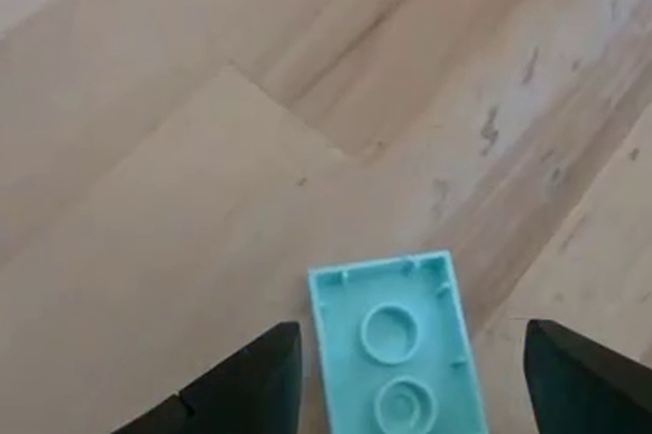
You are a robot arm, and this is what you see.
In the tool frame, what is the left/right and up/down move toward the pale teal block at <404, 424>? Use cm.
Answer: 0.1 cm to the left; 2.0 cm down
